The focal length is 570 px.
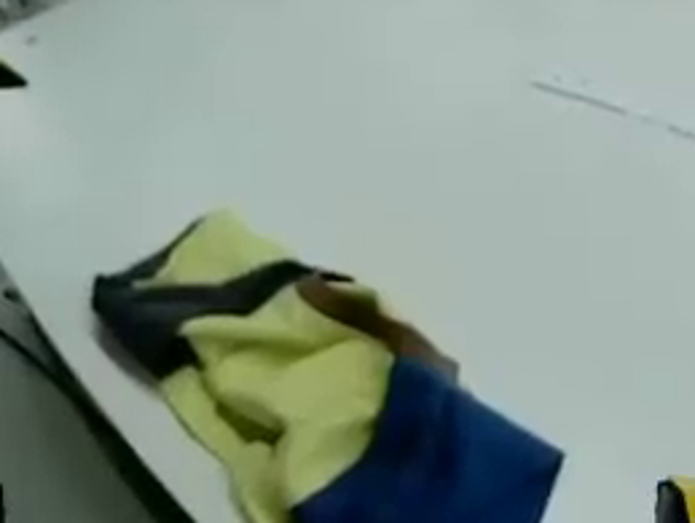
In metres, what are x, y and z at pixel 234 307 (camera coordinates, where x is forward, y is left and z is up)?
(0.400, 0.080, -0.033)

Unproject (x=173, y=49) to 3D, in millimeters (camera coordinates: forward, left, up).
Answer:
(929, 308, 376)

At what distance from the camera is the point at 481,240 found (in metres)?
0.440

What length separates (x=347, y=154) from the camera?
56.5 centimetres

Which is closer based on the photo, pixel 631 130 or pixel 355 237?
pixel 355 237

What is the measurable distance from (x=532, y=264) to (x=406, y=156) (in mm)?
188

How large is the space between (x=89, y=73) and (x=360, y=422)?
0.895 metres

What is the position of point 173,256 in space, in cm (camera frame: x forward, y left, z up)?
(44.9, 14.2, 0.4)

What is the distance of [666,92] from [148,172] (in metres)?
0.611

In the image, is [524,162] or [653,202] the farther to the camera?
[524,162]

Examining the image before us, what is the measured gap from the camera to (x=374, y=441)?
292mm

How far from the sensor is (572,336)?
356 mm

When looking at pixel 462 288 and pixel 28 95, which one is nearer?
pixel 462 288

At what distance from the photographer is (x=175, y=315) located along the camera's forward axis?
0.378m

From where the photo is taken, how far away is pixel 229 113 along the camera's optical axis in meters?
0.679

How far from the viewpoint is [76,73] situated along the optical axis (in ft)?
3.075

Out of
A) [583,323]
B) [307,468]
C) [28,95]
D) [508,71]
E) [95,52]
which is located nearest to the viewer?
[307,468]

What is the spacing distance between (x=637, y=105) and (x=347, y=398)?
48.5cm

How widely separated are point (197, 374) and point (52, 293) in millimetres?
190

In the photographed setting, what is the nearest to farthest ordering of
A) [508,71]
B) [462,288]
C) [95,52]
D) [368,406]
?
[368,406] < [462,288] < [508,71] < [95,52]

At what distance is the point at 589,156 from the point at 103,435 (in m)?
0.485

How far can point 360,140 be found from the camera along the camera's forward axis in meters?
0.582

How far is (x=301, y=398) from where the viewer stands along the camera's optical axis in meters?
0.312
